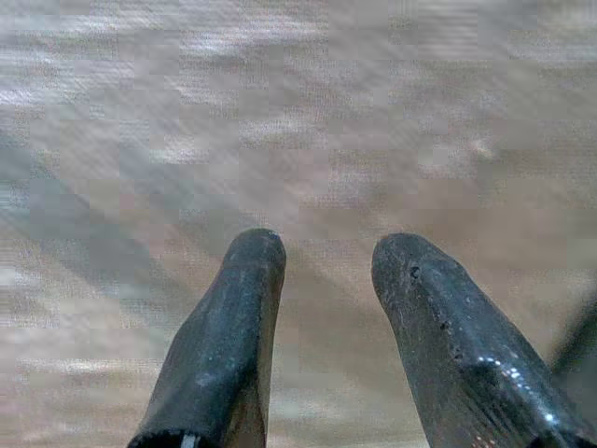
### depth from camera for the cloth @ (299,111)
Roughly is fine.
roughly 14 centimeters

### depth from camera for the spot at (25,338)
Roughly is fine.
roughly 19 centimeters

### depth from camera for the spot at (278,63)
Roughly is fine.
roughly 13 centimeters

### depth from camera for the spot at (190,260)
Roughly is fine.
roughly 17 centimeters

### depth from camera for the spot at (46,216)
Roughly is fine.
roughly 16 centimeters

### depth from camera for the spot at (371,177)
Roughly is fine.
roughly 15 centimeters

